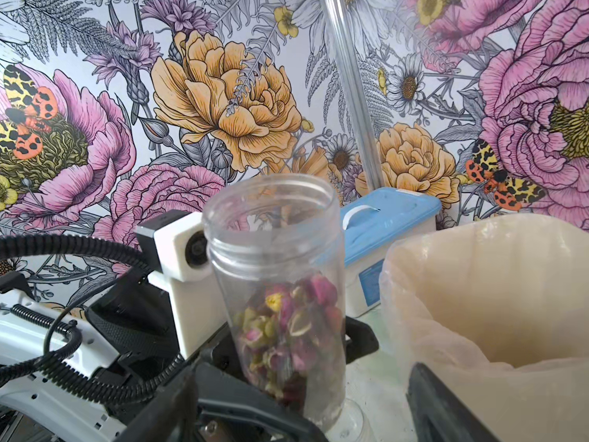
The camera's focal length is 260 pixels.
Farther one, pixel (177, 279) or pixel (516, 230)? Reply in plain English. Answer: Pixel (516, 230) is further.
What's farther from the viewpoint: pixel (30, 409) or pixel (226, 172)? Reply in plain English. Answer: Pixel (226, 172) is the farther one.
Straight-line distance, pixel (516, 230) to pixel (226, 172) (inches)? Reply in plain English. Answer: I'd say 23.3 inches.
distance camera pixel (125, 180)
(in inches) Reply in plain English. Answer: 23.8 inches.
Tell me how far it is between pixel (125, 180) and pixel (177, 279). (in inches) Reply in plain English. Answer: Roughly 22.1 inches in a straight line.
